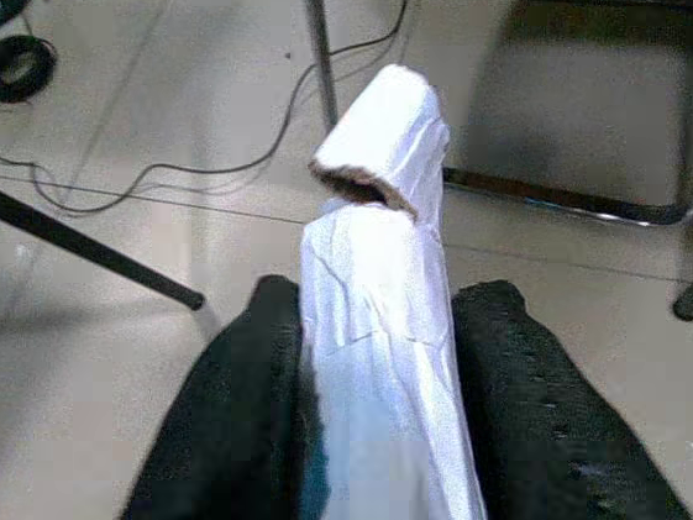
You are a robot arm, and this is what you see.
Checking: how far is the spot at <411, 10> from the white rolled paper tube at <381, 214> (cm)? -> 88.2
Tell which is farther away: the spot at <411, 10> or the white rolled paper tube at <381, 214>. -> spot at <411, 10>
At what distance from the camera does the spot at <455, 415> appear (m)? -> 0.065
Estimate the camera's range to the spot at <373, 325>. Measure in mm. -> 70
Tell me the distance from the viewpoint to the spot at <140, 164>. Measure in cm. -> 87.9
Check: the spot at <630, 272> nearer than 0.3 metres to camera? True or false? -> false
